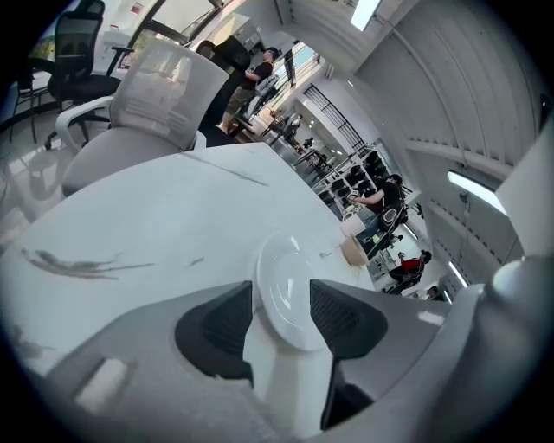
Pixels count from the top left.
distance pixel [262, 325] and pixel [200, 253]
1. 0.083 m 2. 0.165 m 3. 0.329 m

1.

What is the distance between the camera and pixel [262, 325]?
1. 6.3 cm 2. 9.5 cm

2.

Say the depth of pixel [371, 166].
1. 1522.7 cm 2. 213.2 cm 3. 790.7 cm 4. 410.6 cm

2.

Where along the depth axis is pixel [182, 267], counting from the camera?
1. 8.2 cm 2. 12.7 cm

1.

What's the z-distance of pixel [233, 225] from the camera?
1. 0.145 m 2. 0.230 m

1.

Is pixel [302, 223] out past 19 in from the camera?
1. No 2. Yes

1.

